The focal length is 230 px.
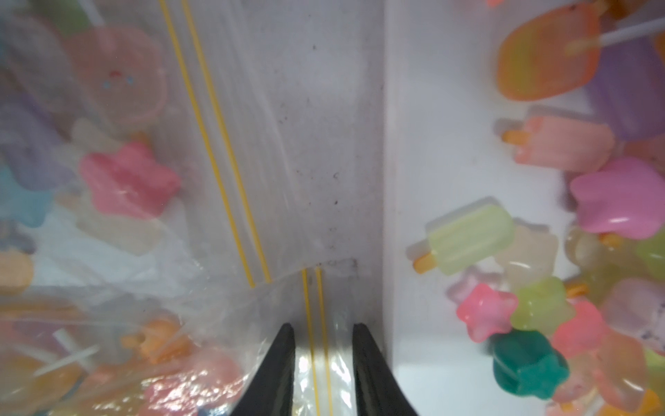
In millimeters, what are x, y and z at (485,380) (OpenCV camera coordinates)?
(67, 69, 98)

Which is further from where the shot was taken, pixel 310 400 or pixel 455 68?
pixel 310 400

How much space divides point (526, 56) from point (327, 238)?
0.257 ft

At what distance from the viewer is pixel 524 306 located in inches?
3.31

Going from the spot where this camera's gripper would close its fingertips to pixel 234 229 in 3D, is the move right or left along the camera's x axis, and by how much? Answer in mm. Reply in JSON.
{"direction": "left", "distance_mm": 33}

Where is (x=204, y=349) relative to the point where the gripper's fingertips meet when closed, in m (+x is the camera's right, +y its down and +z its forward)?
(-0.051, 0.005, 0.001)

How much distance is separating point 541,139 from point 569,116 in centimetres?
1.0

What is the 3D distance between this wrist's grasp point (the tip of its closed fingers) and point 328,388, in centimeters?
2.7

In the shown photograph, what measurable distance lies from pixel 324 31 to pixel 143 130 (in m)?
0.06

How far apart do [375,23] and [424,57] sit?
18 mm

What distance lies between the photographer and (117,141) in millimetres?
69

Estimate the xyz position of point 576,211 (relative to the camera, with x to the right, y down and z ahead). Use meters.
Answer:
(0.085, 0.002, 0.080)

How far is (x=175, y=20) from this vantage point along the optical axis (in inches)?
2.61

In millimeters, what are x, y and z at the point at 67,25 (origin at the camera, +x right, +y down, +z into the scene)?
(-68, -44, 60)

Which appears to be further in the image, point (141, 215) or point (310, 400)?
point (310, 400)

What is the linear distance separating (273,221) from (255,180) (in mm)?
15

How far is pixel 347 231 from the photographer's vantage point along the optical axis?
0.09 meters

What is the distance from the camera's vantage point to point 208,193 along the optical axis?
0.257 ft

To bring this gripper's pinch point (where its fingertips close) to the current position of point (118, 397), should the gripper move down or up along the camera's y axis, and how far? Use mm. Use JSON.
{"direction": "down", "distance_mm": 18}

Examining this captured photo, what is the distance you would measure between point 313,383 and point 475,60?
0.13m

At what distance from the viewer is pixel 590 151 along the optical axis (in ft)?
0.24

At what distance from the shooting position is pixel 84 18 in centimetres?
6.1

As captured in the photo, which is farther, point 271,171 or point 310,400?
point 310,400

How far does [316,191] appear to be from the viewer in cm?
8.2

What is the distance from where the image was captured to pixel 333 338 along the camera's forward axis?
0.10 m
